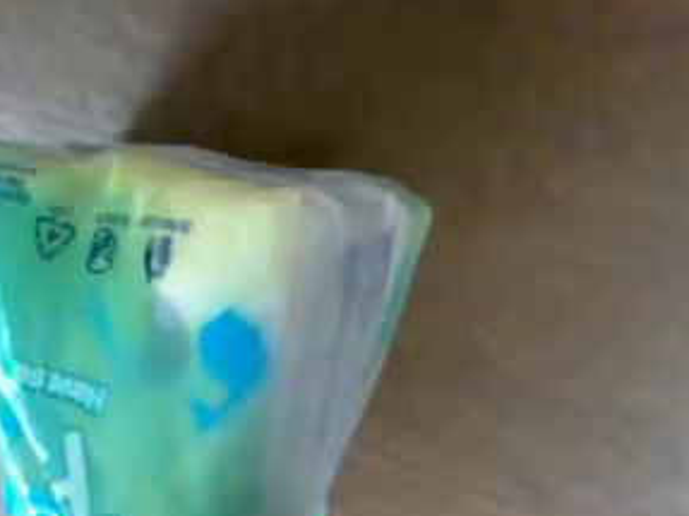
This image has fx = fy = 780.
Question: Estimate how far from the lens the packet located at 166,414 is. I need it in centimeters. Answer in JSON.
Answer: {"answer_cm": 6.6}

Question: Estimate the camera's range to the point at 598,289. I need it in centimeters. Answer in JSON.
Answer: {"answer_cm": 9.7}

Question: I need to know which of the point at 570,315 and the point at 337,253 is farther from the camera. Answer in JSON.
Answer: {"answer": "point at 570,315"}

